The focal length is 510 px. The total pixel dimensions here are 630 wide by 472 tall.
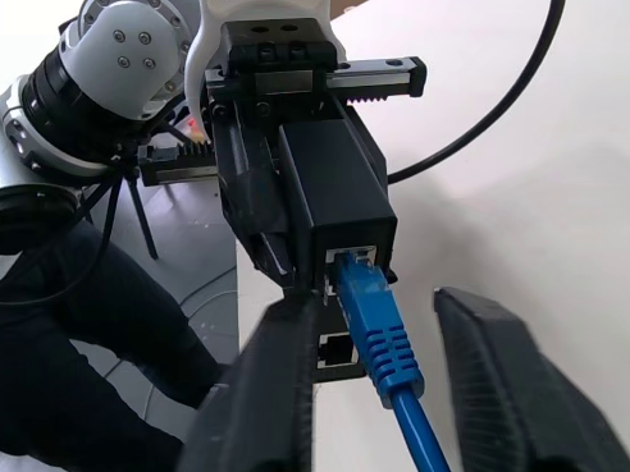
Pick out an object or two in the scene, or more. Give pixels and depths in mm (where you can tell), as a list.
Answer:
- small black box [336, 196]: 113 mm
- blue Ethernet cable [380, 337]

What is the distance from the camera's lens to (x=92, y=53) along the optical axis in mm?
220

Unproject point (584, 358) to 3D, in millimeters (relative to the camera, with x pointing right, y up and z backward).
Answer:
(107, -49, -195)

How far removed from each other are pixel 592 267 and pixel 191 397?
82.7 centimetres

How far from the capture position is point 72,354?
630 millimetres

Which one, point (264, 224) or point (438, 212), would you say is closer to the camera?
point (264, 224)

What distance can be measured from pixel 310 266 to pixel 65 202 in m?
0.203

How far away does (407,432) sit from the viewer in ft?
0.272

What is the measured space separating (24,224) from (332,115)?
0.604ft

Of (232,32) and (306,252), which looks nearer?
(306,252)

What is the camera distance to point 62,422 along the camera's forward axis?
0.613 meters

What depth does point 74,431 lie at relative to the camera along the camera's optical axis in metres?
0.631

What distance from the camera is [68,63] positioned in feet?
0.736

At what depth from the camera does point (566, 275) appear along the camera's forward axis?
0.224m

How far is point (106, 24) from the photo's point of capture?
0.705 feet

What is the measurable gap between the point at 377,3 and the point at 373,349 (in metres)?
0.556

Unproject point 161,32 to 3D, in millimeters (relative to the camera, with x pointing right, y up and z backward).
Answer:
(-65, 86, -219)

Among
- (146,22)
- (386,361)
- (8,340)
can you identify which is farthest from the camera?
(8,340)
